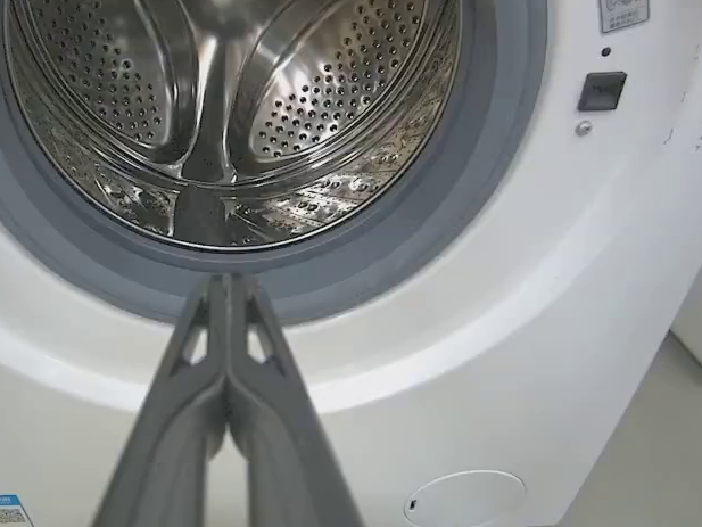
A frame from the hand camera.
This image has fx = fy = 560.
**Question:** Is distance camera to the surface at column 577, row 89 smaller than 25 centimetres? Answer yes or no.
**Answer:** no

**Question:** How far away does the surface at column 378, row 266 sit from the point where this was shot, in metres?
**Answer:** 0.39 metres

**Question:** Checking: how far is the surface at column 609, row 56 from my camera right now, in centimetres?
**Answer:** 34 centimetres

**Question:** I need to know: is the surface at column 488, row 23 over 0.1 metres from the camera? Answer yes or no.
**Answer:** yes

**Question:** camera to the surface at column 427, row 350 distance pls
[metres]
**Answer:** 0.45 metres

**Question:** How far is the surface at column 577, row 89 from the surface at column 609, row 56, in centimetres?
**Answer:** 2 centimetres

